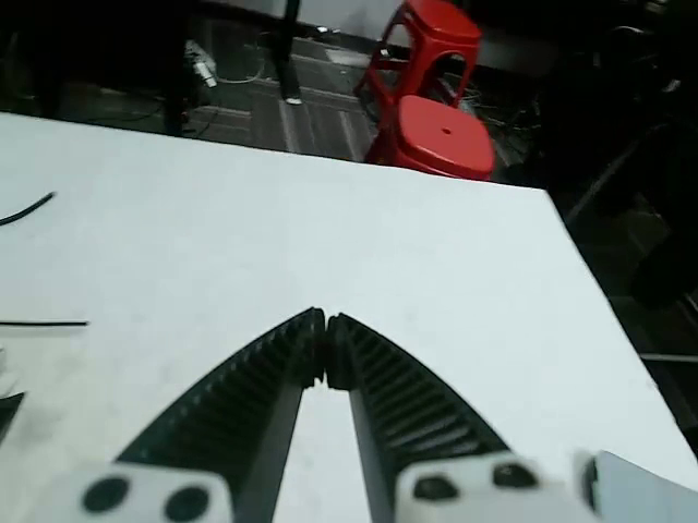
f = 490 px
[request] If I'm looking through this camera, how far away is the spot at pixel (224,391)?
[reply] Somewhere near 10 cm.
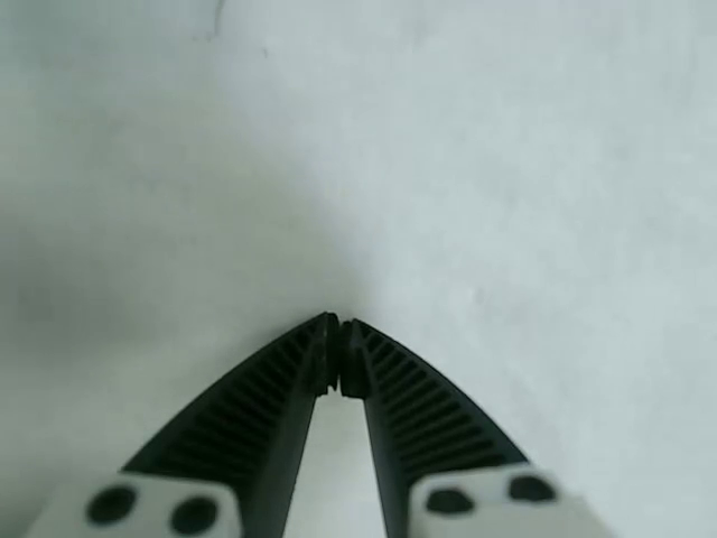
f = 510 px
[request] If I'm looking through this camera, how far away is the spot at pixel (221,59)?
[reply] Somewhere near 11 cm.
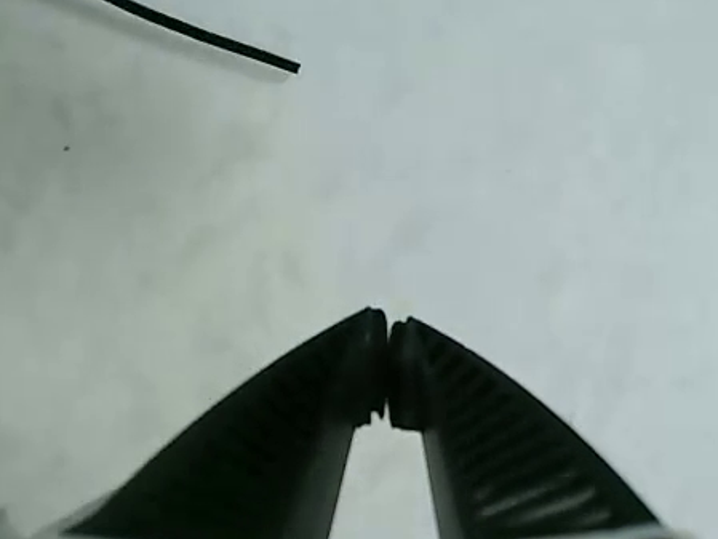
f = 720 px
[request] If I'm looking through this camera, how far away is the spot at pixel (90,15)?
[reply] Somewhere near 24 cm.
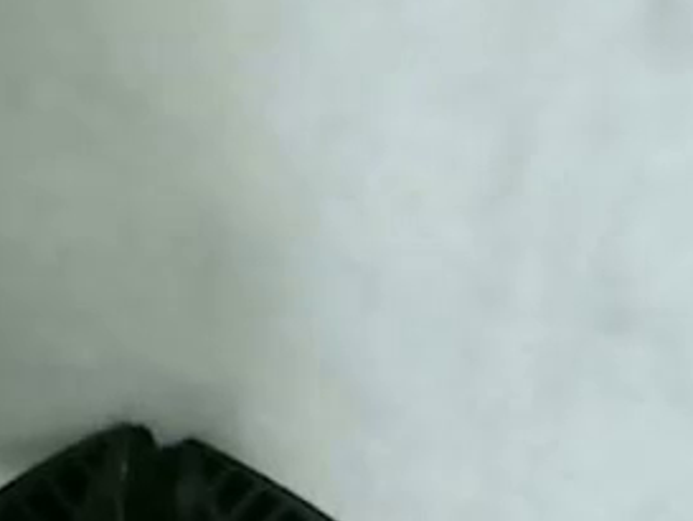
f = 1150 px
[request] If I'm looking through this camera, how far away is the spot at pixel (19,418)?
[reply] Somewhere near 14 cm.
